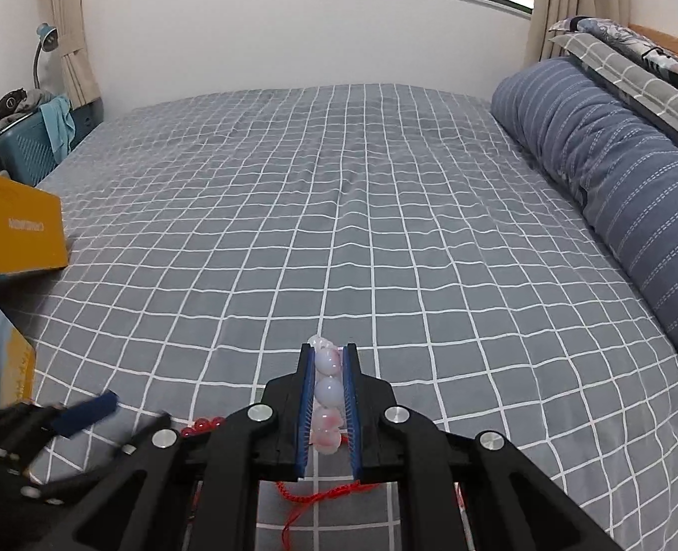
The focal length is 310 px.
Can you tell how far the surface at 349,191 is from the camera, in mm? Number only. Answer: 486
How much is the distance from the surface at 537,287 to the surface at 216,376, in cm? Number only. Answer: 36.3
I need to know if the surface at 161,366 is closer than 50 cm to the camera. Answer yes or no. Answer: Yes
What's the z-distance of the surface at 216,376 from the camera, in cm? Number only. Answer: 23.6
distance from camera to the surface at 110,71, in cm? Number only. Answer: 76.9
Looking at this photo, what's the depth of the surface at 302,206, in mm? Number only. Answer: 450
